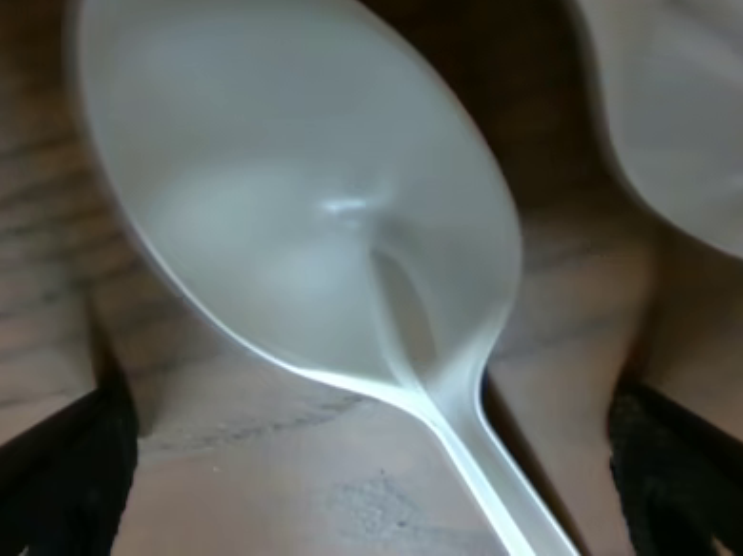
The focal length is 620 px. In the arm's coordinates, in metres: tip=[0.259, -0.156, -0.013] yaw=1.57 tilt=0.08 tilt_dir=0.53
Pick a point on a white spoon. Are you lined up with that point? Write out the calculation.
White spoon: pixel (303, 176)
Spot straight below the gripper: (358, 424)
Error right in the image ~ -0.007 m
Error up in the image ~ 0.043 m
Image right, in the arm's axes = (cos(yaw), sin(yaw)) = (cos(1.57), sin(1.57)) = (0.001, 1.000)
Image up, in the arm's axes = (-sin(yaw), cos(yaw)) = (-1.000, 0.001)
Move = error right * image right + error up * image up = -0.007 * (0.001, 1.000) + 0.043 * (-1.000, 0.001) = (-0.043, -0.007) m
New position = tip + move = (0.259, -0.156) + (-0.043, -0.007) = (0.216, -0.163) m
Distance to move = sqrt((-0.043)**2 + (-0.007)**2) = 0.044 m
Lined up (within 0.02 m)? 0.044 >= 0.02, so no
